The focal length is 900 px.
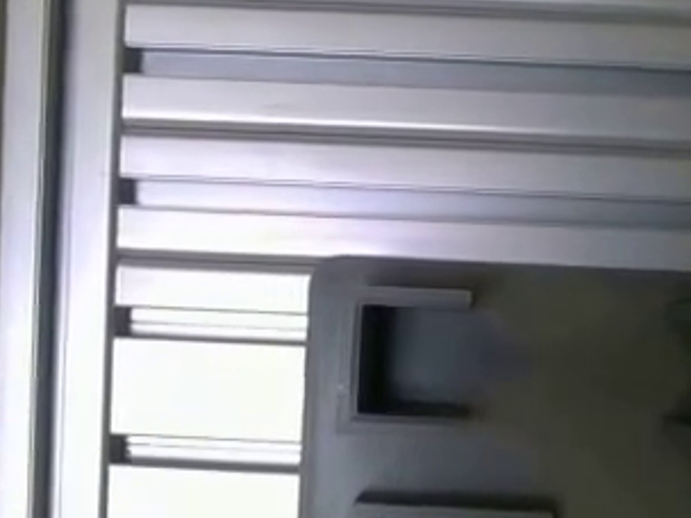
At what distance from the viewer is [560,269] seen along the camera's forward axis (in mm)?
265

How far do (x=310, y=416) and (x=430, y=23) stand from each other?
124 mm

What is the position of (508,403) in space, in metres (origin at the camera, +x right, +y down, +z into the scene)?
(0.048, 0.043, 0.262)

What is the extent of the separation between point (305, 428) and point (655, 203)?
0.126 meters

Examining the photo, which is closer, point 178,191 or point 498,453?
point 498,453

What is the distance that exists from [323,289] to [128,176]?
71 mm

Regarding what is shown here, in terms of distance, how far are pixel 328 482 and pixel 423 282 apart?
6.6cm

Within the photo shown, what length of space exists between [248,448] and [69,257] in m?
0.081

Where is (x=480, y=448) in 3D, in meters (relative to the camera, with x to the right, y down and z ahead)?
(0.040, 0.056, 0.262)

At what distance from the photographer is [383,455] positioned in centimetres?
26.4

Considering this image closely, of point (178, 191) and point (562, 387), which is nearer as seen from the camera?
point (562, 387)

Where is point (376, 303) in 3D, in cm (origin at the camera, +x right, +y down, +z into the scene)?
(0.8, 1.2, 23.1)

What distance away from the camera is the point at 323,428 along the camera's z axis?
0.267 m

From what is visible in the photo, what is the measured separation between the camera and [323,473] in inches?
10.44

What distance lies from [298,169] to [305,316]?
0.148 ft

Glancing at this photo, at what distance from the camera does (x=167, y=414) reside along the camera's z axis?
28.0 cm

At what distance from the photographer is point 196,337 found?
28.1cm

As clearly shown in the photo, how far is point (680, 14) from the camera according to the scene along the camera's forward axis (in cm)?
27.2

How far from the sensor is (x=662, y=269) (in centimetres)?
26.4

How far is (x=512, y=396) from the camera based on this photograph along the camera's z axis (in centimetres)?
26.2

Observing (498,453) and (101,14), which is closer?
(498,453)
